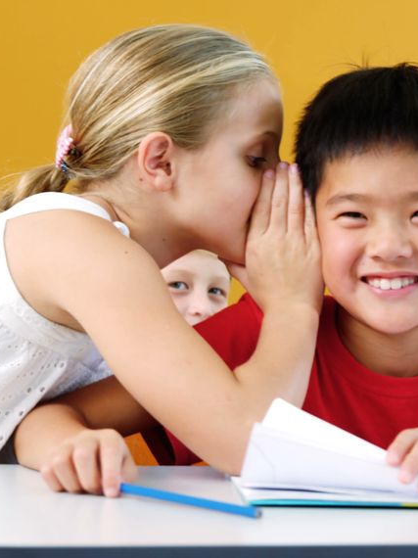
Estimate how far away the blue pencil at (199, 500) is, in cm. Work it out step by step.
Edge pixels: (120, 487), (261, 514)
True size across the view ~ 8.9 cm
Size in the image = sqrt((261 - 120)**2 + (514 - 487)**2) = 144 px
Focal length ~ 2180 px
Distance from the camera = focal length * true size / size in the image = 2180 * 8.9 / 144 = 134.7 cm
